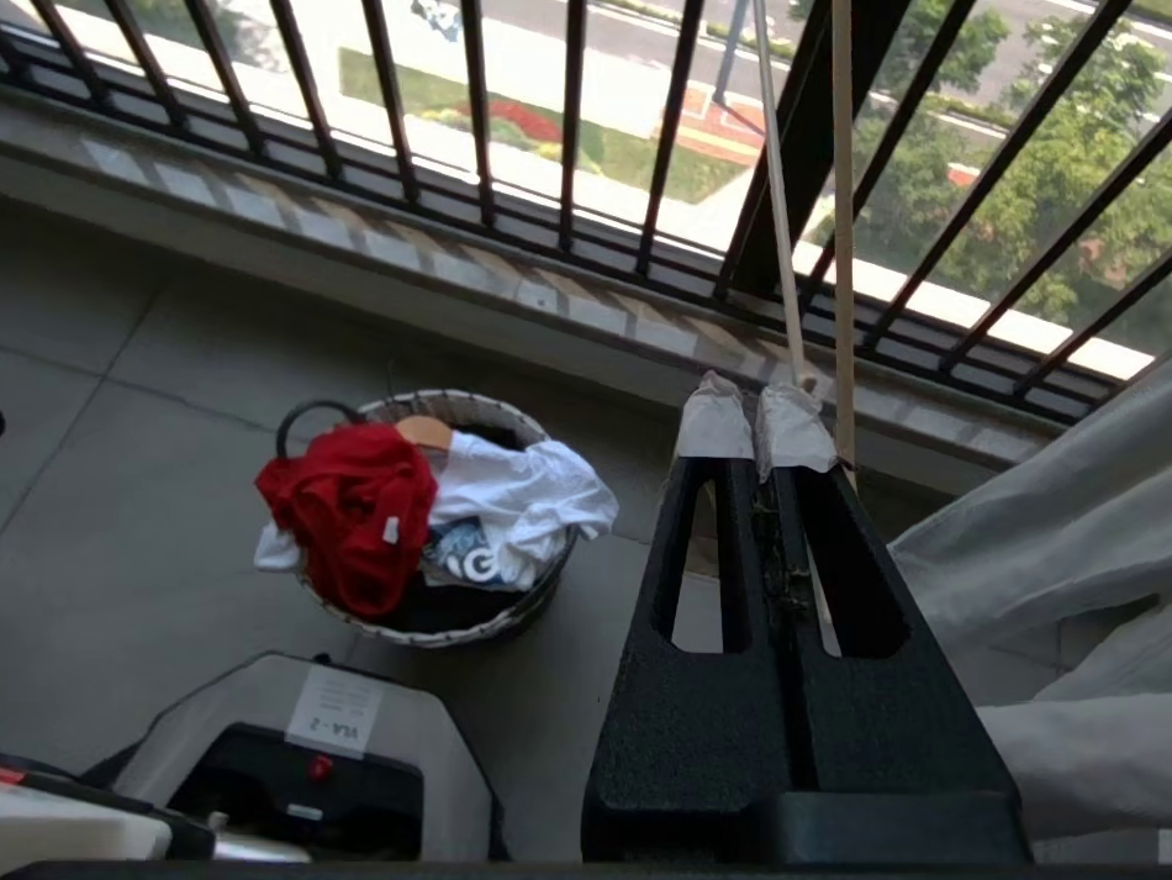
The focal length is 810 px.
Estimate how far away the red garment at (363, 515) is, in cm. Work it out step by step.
Real size ≈ 21.7 cm
Edge pixels: (321, 436), (403, 588)
Size in the image = √((403 - 321)² + (588 - 436)²) = 173 px
Depth = focal length · real size / size in the image = 810 · 21.7 / 173 = 101.6 cm
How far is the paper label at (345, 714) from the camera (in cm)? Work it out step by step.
Real size ≈ 10.3 cm
Edge pixels: (297, 701), (374, 723)
Size in the image = √((374 - 297)² + (723 - 701)²) = 80 px
Depth = focal length · real size / size in the image = 810 · 10.3 / 80 = 104.3 cm
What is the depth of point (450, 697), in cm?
130.1
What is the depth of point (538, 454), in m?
1.094
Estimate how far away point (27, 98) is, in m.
1.271
